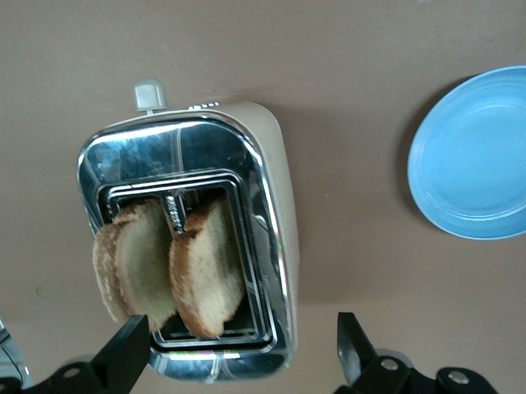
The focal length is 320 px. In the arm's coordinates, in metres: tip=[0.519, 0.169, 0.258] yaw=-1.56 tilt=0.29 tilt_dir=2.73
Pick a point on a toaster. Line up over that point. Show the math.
Toaster: pixel (275, 246)
Spot straight below the gripper: (265, 241)
Gap right in the image ≈ 0.008 m
Gap up in the image ≈ -0.005 m
Image right, in the arm's axes = (cos(yaw), sin(yaw)) = (cos(-1.56), sin(-1.56)) = (0.011, -1.000)
Image up, in the arm's axes = (-sin(yaw), cos(yaw)) = (1.000, 0.011)
Move = gap right * image right + gap up * image up = 0.008 * (0.011, -1.000) + (-0.005) * (1.000, 0.011) = (-0.005, -0.008) m
Target = tip + move = (0.519, 0.169) + (-0.005, -0.008) = (0.514, 0.161) m
Length of the move = sqrt((-0.005)^2 + (-0.008)^2) = 0.009 m
Lined up already (within 0.02 m)? 0.009 < 0.02, so yes
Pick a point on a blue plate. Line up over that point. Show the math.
Blue plate: pixel (472, 156)
Spot straight below the gripper: (265, 241)
Gap right in the image ≈ 0.226 m
Gap up in the image ≈ 0.030 m
Image right, in the arm's axes = (cos(yaw), sin(yaw)) = (cos(-1.56), sin(-1.56)) = (0.011, -1.000)
Image up, in the arm's axes = (-sin(yaw), cos(yaw)) = (1.000, 0.011)
Move = gap right * image right + gap up * image up = 0.226 * (0.011, -1.000) + 0.030 * (1.000, 0.011) = (0.032, -0.226) m
Target = tip + move = (0.519, 0.169) + (0.032, -0.226) = (0.551, -0.057) m
Length of the move = sqrt(0.032^2 + (-0.226)^2) = 0.228 m
Lined up already (within 0.02 m)? 0.228 >= 0.02, so no
